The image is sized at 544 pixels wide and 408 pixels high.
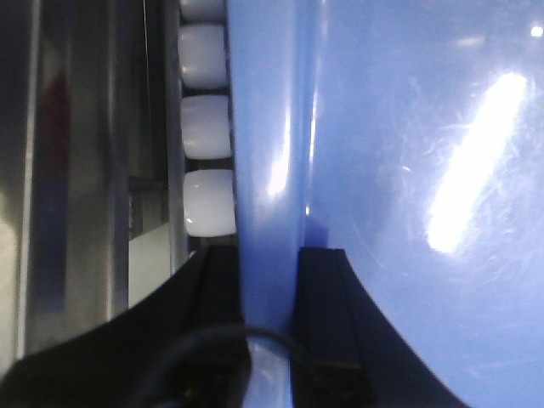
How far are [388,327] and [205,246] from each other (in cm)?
4.7

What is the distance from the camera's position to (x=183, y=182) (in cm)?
18.3

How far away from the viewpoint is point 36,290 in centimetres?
14.8

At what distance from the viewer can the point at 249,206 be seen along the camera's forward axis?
93 millimetres

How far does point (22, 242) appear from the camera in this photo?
147mm

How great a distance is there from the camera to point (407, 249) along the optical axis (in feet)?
0.458

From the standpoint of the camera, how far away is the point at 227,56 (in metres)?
0.090

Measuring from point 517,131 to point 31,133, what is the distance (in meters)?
0.166

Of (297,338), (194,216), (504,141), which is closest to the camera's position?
(297,338)

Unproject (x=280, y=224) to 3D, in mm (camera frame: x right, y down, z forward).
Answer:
(4, 9, 95)

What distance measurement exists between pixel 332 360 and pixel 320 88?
0.291ft

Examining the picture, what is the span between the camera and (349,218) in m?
0.140

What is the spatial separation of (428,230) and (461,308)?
30mm

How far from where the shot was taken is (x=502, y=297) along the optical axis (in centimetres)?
14.0

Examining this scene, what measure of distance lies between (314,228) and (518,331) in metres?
0.076

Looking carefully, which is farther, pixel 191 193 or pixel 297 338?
pixel 191 193

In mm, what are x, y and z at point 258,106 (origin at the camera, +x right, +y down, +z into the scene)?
(-1, -17, 90)

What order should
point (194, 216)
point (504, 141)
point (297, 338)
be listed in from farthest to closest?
point (194, 216) → point (504, 141) → point (297, 338)

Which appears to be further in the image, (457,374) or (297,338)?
(457,374)

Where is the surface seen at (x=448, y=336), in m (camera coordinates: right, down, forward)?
(0.063, 0.051, 0.144)

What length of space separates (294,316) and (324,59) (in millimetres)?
80

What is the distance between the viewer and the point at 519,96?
128 mm

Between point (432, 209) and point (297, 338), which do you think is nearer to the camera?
point (297, 338)
